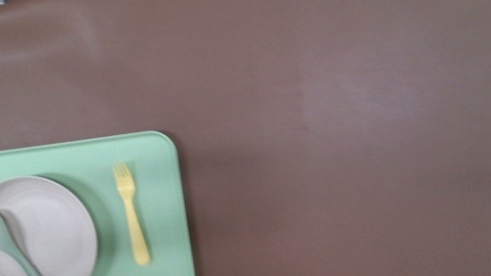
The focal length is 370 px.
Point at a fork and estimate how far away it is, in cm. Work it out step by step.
Location: (125, 180)
Edge pixels: (120, 162), (145, 265)
Span in the image = √((145 - 120)² + (265 - 162)²) = 106 px
Real span ≈ 15.9 cm
Distance from the camera = focal length × real span / span in the image = 370 × 15.9 / 106 = 55.5 cm
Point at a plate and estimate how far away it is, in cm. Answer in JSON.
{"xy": [50, 223], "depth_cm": 56.3}
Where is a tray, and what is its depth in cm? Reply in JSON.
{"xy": [78, 164], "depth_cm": 55.2}
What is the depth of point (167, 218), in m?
0.552
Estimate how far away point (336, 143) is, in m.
0.530
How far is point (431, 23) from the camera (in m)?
0.504
